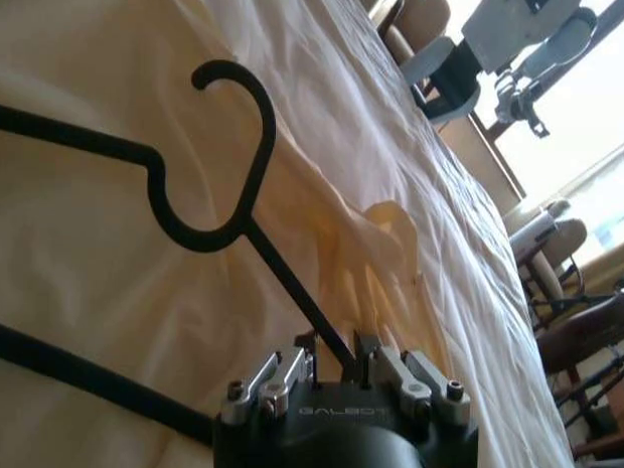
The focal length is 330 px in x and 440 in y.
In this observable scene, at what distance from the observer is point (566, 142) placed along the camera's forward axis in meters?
3.636

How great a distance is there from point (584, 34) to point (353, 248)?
4.799 ft

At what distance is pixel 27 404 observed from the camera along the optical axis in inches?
5.77

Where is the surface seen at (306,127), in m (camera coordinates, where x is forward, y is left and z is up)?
(0.444, 0.007, 0.108)

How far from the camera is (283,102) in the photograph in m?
0.432

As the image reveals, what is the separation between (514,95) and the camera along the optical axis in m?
1.210

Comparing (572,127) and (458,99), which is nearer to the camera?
(458,99)

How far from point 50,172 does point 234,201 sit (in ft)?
0.426

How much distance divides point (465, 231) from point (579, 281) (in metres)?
3.543

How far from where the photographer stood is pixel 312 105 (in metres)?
0.486

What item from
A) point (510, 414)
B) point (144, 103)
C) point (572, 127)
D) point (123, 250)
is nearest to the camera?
point (123, 250)

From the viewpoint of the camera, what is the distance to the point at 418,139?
2.903 feet

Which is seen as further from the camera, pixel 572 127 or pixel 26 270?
pixel 572 127

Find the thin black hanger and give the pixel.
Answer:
[257, 181]

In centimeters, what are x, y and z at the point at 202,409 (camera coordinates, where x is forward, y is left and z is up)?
(18.9, 6.3, -7.6)

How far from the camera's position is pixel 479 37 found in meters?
1.275

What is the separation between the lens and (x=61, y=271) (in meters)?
0.180

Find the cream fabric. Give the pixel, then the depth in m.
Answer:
[101,293], 0.187 m

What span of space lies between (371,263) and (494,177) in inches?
155.94
